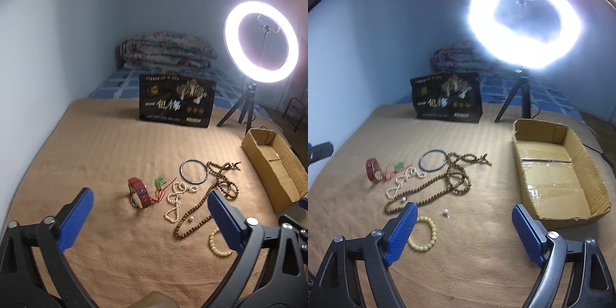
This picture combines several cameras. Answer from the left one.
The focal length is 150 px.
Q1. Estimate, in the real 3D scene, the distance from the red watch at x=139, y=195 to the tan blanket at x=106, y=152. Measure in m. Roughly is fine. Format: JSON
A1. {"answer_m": 0.18}

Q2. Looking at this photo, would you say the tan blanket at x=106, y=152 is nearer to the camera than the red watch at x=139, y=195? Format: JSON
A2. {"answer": false}

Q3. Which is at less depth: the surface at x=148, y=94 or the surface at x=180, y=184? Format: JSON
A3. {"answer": "surface at x=180, y=184"}

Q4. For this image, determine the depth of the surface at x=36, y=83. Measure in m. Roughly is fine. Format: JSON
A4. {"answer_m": 0.28}

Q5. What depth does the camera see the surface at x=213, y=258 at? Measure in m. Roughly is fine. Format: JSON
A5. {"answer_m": 0.20}

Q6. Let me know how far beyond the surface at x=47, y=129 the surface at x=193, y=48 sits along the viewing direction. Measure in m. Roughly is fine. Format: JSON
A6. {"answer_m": 0.45}

